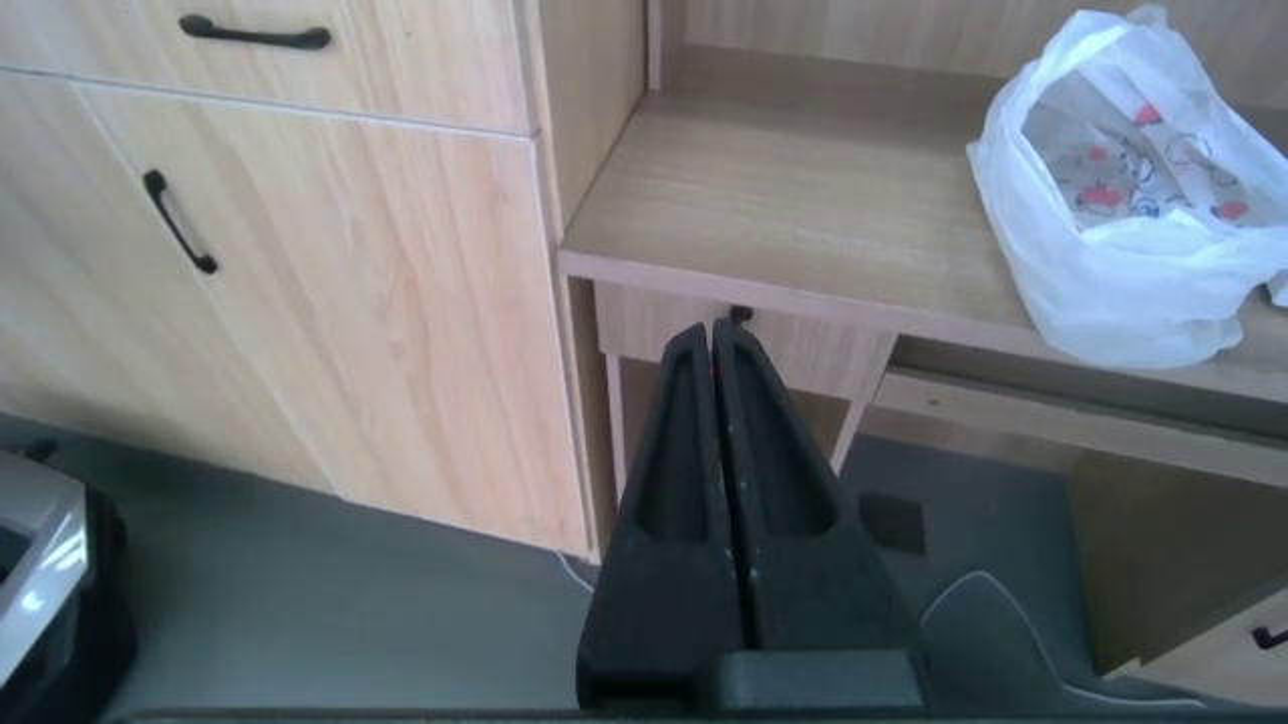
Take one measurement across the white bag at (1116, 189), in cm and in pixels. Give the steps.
Real span ~ 27.6 cm
Edge pixels: (1019, 72), (1239, 339)
Span in the image = sqrt((1239 - 1019)**2 + (339 - 72)**2) = 346 px
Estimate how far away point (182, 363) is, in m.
0.812
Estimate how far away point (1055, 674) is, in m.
0.962
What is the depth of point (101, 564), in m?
0.966
